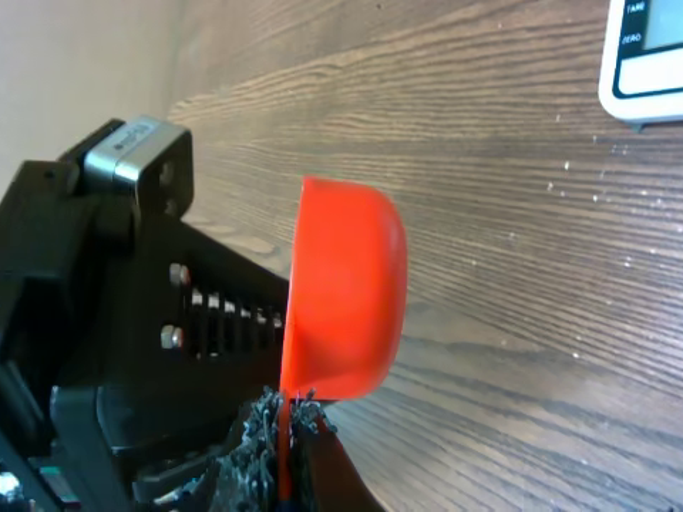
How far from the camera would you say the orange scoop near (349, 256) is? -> around 10.6 centimetres
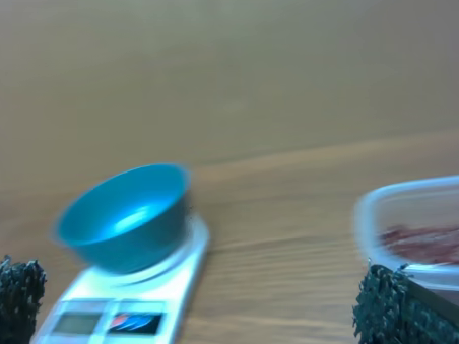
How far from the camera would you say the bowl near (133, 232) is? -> around 32.8 centimetres
